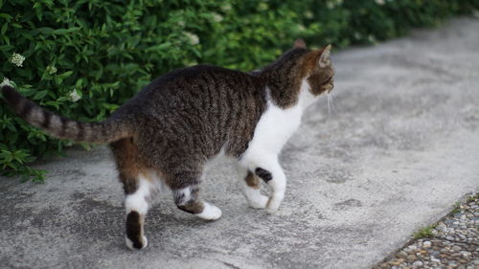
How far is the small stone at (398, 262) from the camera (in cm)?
308.2
